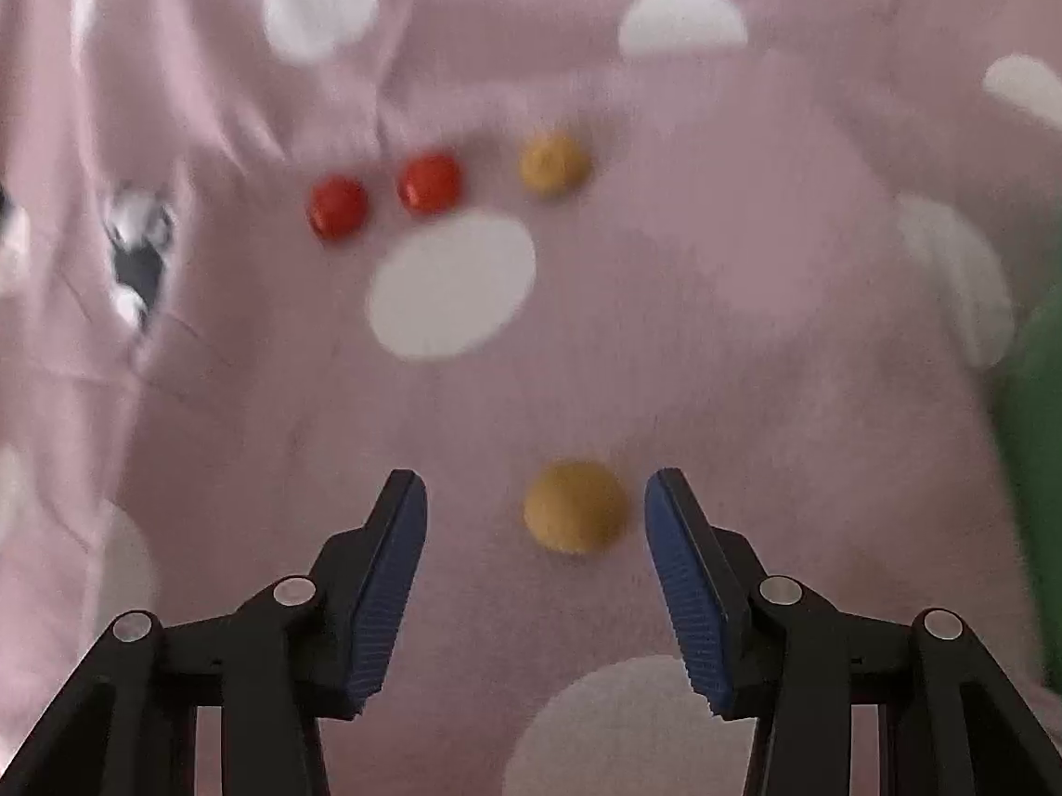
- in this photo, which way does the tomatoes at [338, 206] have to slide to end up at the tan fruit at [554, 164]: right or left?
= right
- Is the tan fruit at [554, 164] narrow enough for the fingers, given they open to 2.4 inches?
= Yep
